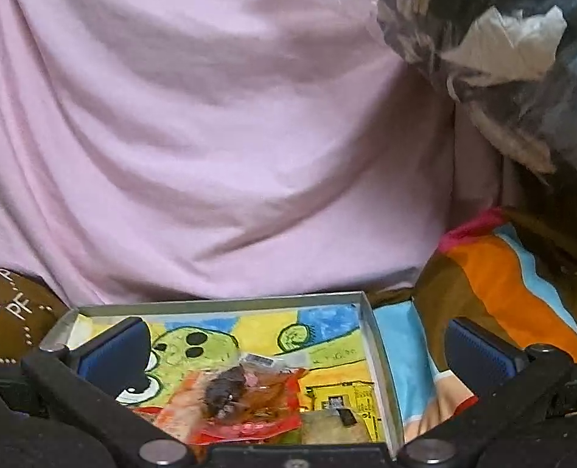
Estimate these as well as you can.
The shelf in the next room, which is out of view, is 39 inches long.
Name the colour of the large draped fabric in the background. The large draped fabric is pale pink.
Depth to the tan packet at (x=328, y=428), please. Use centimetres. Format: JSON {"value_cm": 30.2}
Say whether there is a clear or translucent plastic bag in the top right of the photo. Yes, there is.
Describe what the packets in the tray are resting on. They are in a shallow tray with a brightly coloured, cartoon-like printed lining.
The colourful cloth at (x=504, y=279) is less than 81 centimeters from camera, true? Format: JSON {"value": true}
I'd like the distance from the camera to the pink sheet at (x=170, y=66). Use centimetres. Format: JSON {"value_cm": 53.1}
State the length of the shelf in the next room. 39 inches
